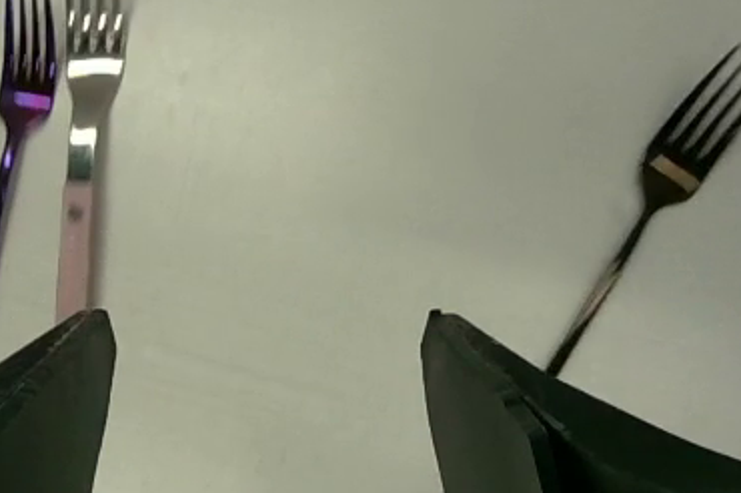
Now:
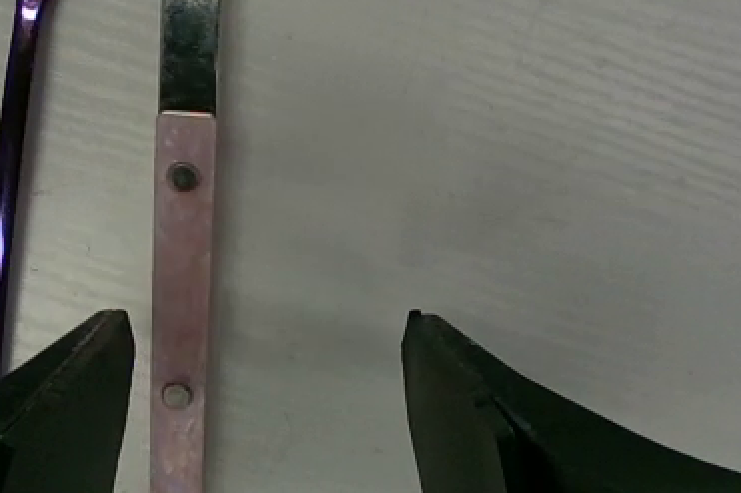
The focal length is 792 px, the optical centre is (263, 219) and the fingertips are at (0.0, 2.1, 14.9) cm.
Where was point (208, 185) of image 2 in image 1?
[86, 221]
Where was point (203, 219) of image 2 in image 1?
[82, 239]
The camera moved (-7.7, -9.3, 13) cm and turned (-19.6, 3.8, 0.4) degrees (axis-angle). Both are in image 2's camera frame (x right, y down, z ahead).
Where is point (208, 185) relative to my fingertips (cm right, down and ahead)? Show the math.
In image 1: (86, 221)
Lens distortion: small
With the camera's turn undone = (86, 221) rotated by (19.6, -3.8, -0.4) degrees = (16, -62)
Disparity in y = -62 - 185 = -247 px
Pixels from centre = -62 - 219 = -281 px
Depth = (focal length * move down - pixels from centre * move ahead) / disparity = (792 * (-9.3) - (-281) * 13) / (-247) = (-7365.6 - (-3653)) / (-247) = -3712.6 / (-247) = 15.0 cm
Right of the camera = (x - centre x) * depth / focal length = (208 - 263) * 15.0 / 792 = -1.0 cm
Down from the camera = (y - centre y) * depth / focal length = (185 - 219) * 15.0 / 792 = -0.6 cm
Offset = (right, down, depth) - fingertips = (-1.0, -0.6, 15.0) - (0.0, 2.1, 14.9) = (-1.0, -2.7, 0.1) cm
If I closed now, would that point be between the fingertips? no
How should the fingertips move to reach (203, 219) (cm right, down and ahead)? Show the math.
In image 1: (82, 239)
Lens distortion: small
With the camera's turn undone = (82, 239) rotated by (19.6, -3.8, -0.4) degrees = (13, -41)
Disparity in y = -41 - 219 = -260 px
Pixels from centre = -41 - 219 = -260 px
Depth = (focal length * move down - pixels from centre * move ahead) / disparity = (792 * (-9.3) - (-260) * 13) / (-260) = (-7365.6 - (-3380)) / (-260) = -3985.6 / (-260) = 15.3 cm
Right of the camera = (x - centre x) * depth / focal length = (203 - 263) * 15.3 / 792 = -1.2 cm
Down from the camera = (y - centre y) * depth / focal length = (219 - 219) * 15.3 / 792 = 0.0 cm
Offset = (right, down, depth) - fingertips = (-1.2, 0.0, 15.3) - (0.0, 2.1, 14.9) = (-1.2, -2.1, 0.4) cm
If I closed now, would that point be between the fingertips? no
